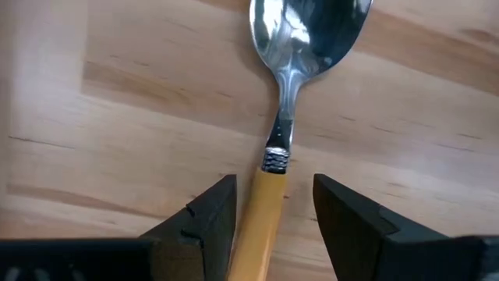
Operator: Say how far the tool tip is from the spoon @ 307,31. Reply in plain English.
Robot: It's 0.06 m.
